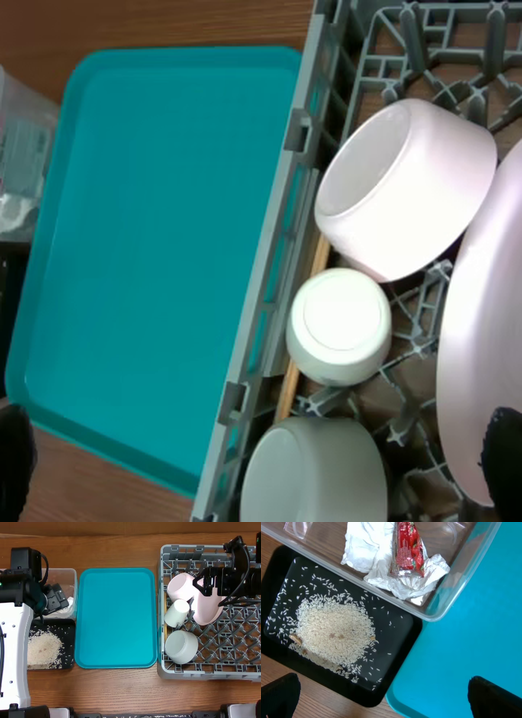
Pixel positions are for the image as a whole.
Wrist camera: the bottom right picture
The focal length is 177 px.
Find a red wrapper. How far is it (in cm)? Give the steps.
Position in the image: (407, 549)
Edges: (392, 549), (422, 549)
Apparent size = 422 - 392 = 30 px
Actual size ≈ 4.6 cm
Distance = focal length · actual size / apparent size = 177 · 4.6 / 30 = 27.1 cm
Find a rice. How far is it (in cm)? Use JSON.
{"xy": [333, 631], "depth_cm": 32.7}
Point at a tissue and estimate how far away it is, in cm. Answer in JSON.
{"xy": [373, 554], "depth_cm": 30.2}
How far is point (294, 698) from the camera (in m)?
0.090
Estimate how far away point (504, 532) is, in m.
0.297
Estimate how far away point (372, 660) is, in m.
0.333
